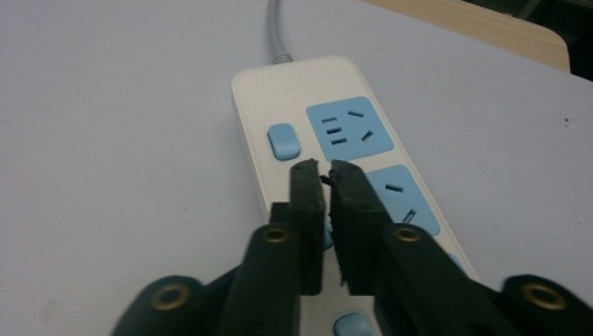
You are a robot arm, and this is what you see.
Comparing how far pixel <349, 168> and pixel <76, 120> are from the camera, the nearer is pixel <349, 168>.
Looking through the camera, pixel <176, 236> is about 14.5 cm away.
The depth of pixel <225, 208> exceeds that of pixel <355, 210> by 7.8 cm.
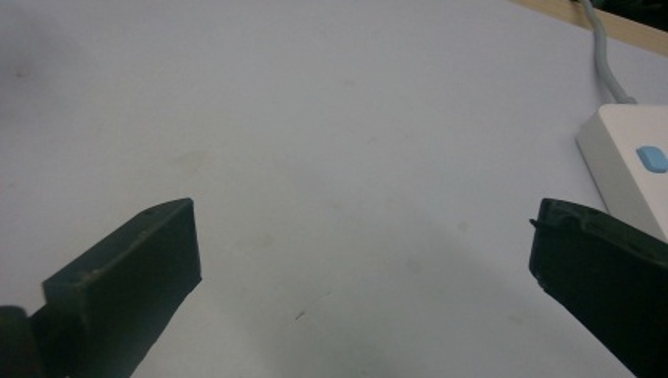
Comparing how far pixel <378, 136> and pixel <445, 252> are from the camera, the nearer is pixel <445, 252>.
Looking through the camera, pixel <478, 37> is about 33.5 cm away.
